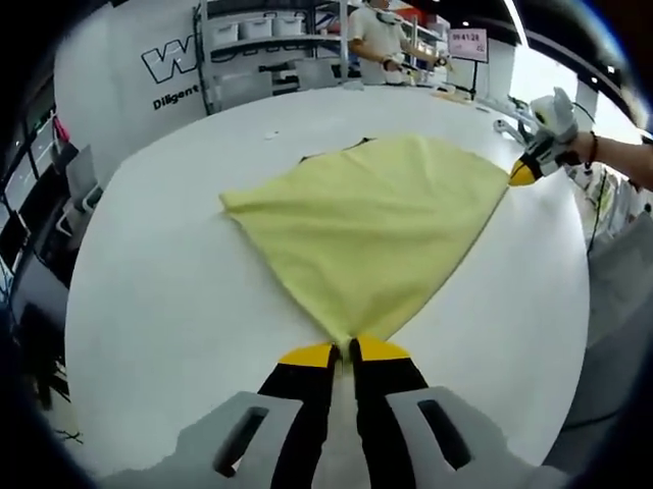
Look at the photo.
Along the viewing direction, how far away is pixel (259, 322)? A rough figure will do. 14 centimetres.
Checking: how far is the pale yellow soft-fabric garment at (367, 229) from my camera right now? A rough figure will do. 18 centimetres.
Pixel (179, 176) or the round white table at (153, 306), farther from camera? Pixel (179, 176).
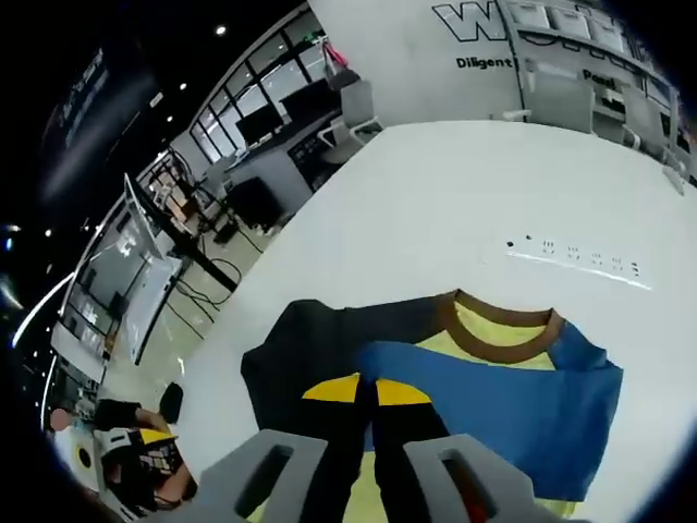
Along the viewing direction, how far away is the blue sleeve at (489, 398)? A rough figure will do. 17 centimetres.
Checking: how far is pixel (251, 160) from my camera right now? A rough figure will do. 183 centimetres.
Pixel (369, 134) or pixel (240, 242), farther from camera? Pixel (240, 242).
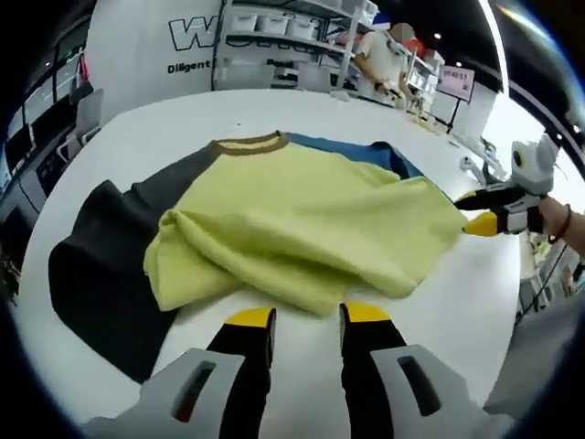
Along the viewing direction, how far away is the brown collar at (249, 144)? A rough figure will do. 28 centimetres.
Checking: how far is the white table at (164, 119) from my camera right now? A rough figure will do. 38 centimetres.
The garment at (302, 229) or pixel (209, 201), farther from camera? Pixel (209, 201).
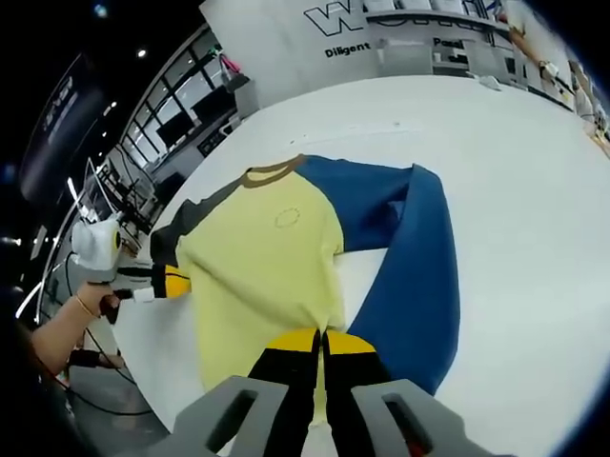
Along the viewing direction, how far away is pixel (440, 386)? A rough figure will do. 10 centimetres.
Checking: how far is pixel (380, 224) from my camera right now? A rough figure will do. 19 centimetres.
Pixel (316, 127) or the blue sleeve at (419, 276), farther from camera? Pixel (316, 127).
